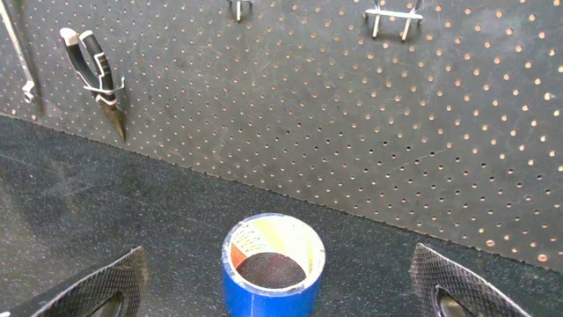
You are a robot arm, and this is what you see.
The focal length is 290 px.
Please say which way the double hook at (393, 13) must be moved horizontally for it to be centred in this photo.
Left.
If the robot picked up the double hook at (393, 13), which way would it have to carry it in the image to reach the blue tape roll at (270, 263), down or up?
Down.
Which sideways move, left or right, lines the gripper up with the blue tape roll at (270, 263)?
Left.
